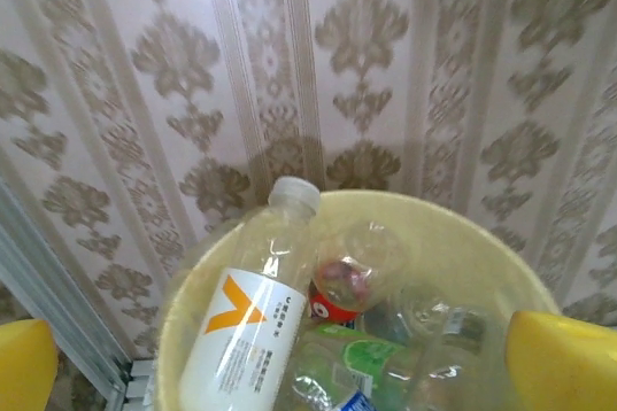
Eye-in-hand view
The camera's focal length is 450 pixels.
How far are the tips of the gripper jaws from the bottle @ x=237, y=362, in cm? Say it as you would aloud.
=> twenty-two centimetres
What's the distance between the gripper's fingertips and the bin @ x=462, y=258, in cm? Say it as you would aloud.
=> thirty-one centimetres
